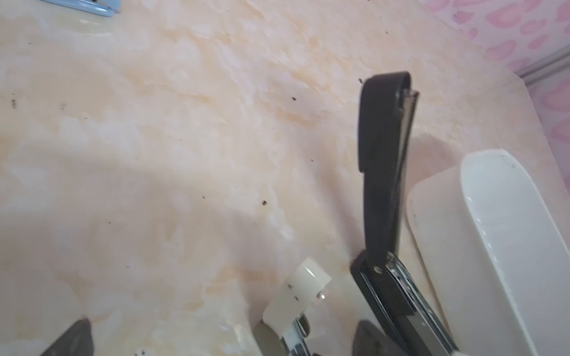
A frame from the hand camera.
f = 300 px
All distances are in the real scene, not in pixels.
distance from point (155, 339) to point (498, 294):
271 mm
depth offset point (498, 294) relative to point (58, 235):
143 mm
farther target (point (196, 244), point (295, 178)):
point (295, 178)
